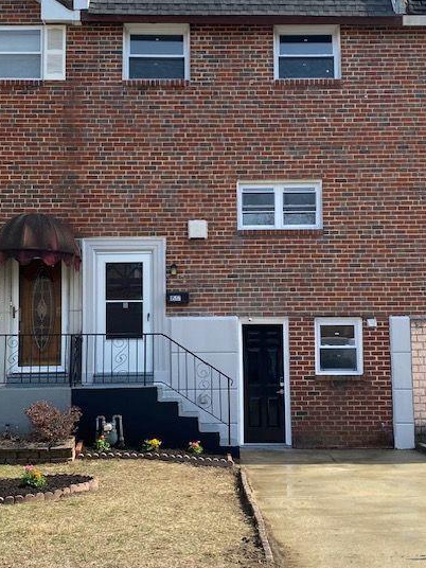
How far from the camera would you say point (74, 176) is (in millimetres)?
11044

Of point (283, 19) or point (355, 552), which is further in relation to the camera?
point (283, 19)

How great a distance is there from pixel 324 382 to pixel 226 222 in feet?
10.4

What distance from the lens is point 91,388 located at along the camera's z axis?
9.74m

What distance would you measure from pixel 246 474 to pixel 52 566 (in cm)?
413

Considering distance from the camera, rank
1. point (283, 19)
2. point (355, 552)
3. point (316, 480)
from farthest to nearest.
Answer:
1. point (283, 19)
2. point (316, 480)
3. point (355, 552)

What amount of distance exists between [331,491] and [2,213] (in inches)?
276

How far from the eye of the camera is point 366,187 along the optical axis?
1122 centimetres

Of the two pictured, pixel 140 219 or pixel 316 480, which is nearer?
pixel 316 480

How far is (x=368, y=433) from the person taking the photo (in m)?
10.7

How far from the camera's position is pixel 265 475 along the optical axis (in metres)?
8.42

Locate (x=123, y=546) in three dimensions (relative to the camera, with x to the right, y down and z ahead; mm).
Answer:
(-724, 2119, 5147)

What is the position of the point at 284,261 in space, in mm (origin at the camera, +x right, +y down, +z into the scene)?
(1222, -389, 11006)

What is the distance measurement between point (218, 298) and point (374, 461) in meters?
3.59

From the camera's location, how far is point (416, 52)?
11.6 meters

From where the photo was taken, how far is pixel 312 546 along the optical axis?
526cm

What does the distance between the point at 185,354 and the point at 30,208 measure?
363cm

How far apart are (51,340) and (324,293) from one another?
15.4 ft

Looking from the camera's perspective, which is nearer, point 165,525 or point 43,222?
point 165,525

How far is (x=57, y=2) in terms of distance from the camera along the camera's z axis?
1120 centimetres

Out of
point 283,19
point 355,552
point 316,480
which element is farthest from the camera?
point 283,19

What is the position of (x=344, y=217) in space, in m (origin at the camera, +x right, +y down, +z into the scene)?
(2.28, -1.14, 11.14)

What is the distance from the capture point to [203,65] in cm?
1145
